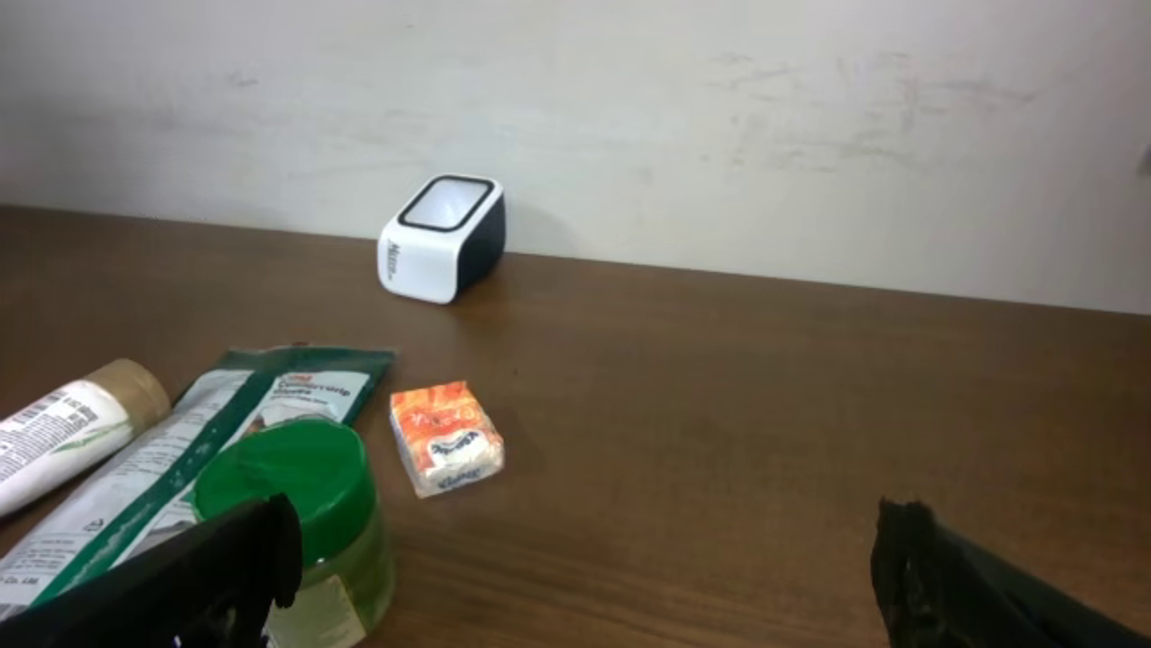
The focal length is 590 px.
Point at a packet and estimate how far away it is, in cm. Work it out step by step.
Position in the image: (450, 440)
Edge pixels: (400, 448), (487, 419)
Span in the image = sqrt((487 - 400)^2 + (448 - 419)^2) = 92 px
True span ≈ 5.3 cm
Distance = focal length * true span / span in the image = 590 * 5.3 / 92 = 34.0 cm
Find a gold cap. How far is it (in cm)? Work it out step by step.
Position in the image: (121, 377)
Edge pixels: (109, 364), (157, 420)
Span in the image = sqrt((157 - 109)^2 + (420 - 364)^2) = 74 px
True span ≈ 4.8 cm
Distance = focal length * true span / span in the image = 590 * 4.8 / 74 = 38.3 cm
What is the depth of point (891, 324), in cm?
51.8
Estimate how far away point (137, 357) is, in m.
0.46
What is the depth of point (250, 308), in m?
0.54
